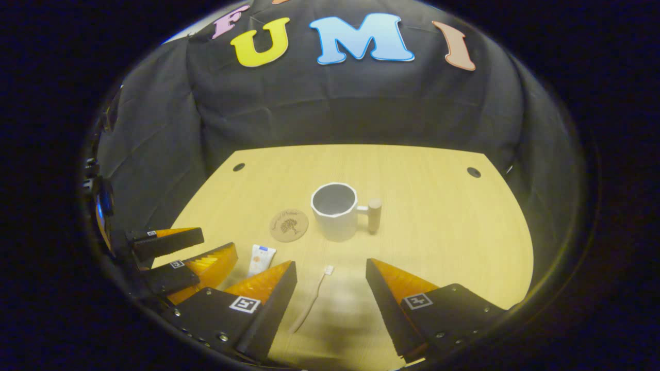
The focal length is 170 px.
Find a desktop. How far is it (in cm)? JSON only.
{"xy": [438, 216], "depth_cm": 32.4}
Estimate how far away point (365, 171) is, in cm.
47.2
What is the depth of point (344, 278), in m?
0.238
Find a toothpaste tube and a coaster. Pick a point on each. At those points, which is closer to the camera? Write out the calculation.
Toothpaste tube: at (261, 259), depth ≈ 26.9 cm
Coaster: at (289, 225), depth ≈ 32.2 cm
Compare the depths: 26.9 < 32.2
Closer: toothpaste tube
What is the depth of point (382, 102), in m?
0.537
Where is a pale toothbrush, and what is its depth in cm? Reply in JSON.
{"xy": [312, 298], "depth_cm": 21.9}
